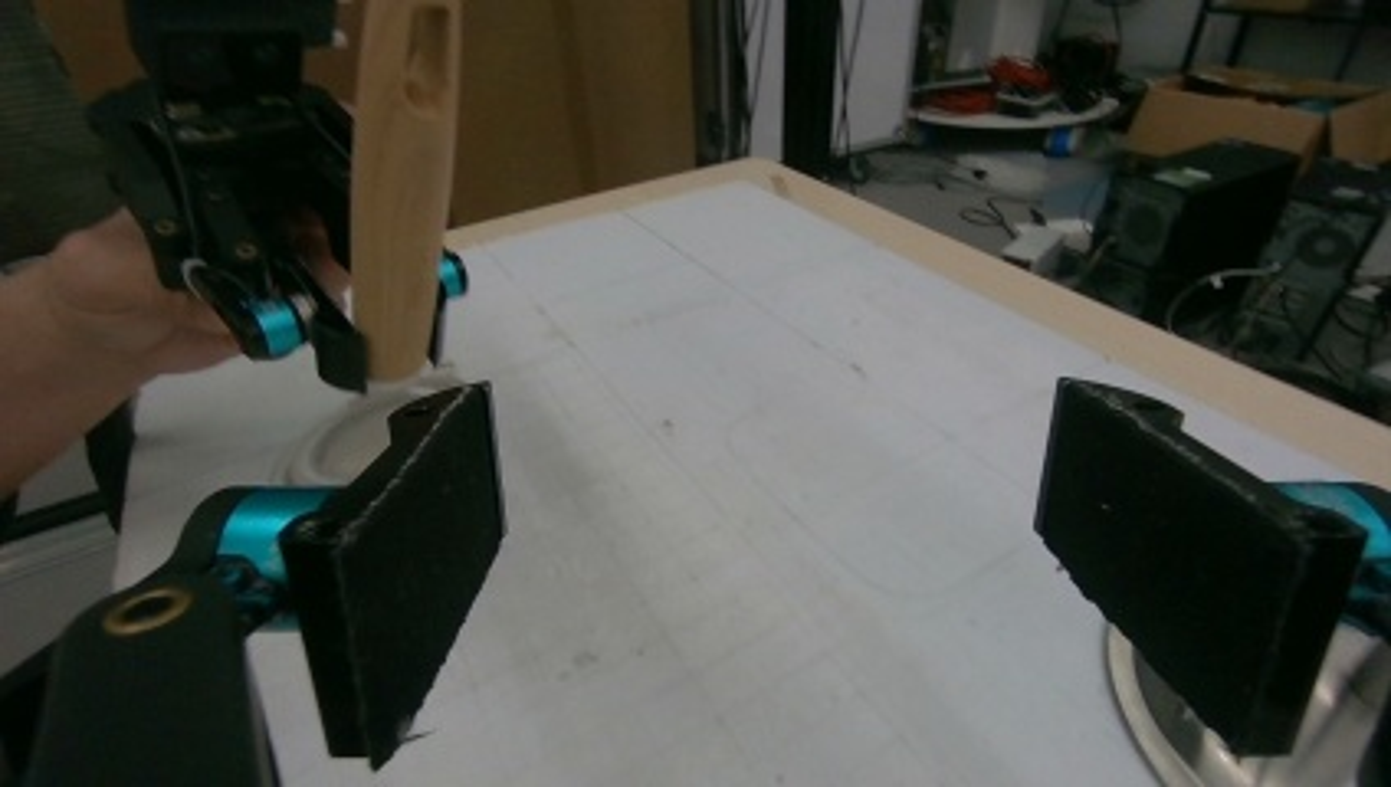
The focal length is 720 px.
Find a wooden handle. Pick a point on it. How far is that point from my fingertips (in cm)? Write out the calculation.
Where the fingertips would meet: pixel (751, 434), depth ≈ 11.2 cm
Wooden handle: pixel (408, 73), depth ≈ 13.8 cm
Ahead = object depth - fingertip depth = 13.8 - 11.2 = 2.6 cm
Right of the fingertips ≈ -6.5 cm
Down from the fingertips ≈ -6.9 cm
Distance = √(ahead² + right² + down²) = √(2.6² + (-6.5)² + (-6.9)²) = 9.8 cm
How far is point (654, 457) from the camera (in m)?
0.364
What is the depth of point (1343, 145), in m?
2.038
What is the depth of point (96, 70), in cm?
125.9
